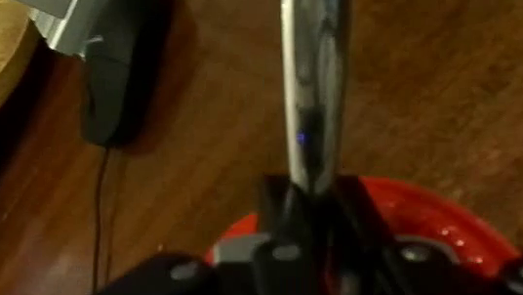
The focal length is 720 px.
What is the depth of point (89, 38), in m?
0.423
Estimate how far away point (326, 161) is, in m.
0.154
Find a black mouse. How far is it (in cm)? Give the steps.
Location: (125, 43)
Endpoints: (84, 51), (157, 70)
Span in the image = √((157 - 84)² + (70 - 51)²) = 75 px
True span ≈ 4.5 cm
Distance = focal length · true span / span in the image = 720 · 4.5 / 75 = 43.2 cm
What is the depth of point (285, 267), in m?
0.123
